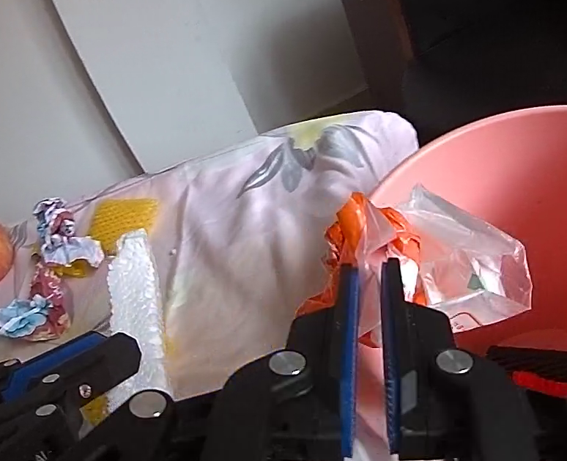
camera depth of point (x=341, y=164) (cm): 34.0
point (x=501, y=173) z distance from camera (cm): 27.7
point (x=48, y=321) depth estimate (cm): 34.5
point (x=171, y=414) distance from viewpoint (cm): 7.4
